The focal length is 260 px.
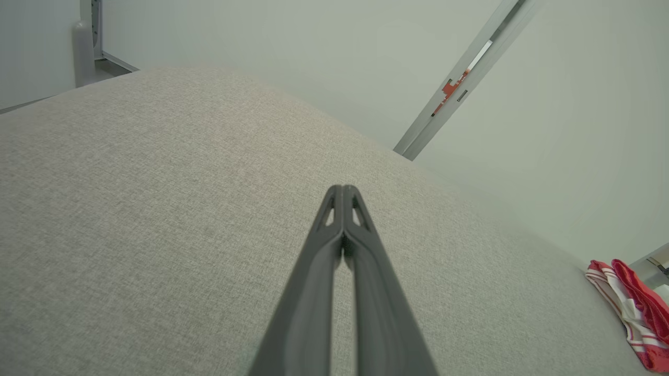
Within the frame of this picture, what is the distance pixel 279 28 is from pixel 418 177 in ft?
1.799

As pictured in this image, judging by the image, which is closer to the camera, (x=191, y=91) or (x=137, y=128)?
(x=137, y=128)

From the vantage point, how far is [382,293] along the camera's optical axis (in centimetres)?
6.2

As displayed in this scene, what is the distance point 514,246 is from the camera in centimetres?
40.7

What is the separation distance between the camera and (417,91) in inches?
27.81

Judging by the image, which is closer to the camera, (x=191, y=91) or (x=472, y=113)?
(x=191, y=91)

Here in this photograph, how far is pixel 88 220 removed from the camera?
6.46 inches

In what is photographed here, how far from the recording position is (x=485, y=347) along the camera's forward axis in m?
0.235

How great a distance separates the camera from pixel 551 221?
867 mm

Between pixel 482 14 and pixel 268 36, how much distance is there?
1.775ft

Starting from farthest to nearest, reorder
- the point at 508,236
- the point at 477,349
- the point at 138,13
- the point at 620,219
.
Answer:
the point at 620,219 → the point at 138,13 → the point at 508,236 → the point at 477,349

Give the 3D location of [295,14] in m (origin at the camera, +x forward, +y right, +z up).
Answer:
(0.650, -0.103, 0.427)

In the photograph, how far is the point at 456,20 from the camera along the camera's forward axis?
23.74 inches

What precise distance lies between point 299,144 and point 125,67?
2.773ft

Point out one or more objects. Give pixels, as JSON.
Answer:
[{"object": "garment", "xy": [635, 307]}]

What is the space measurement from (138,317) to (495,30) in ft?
2.671

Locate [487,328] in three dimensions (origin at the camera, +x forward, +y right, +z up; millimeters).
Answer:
(252, 155, -151)

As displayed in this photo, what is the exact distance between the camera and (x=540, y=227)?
887mm
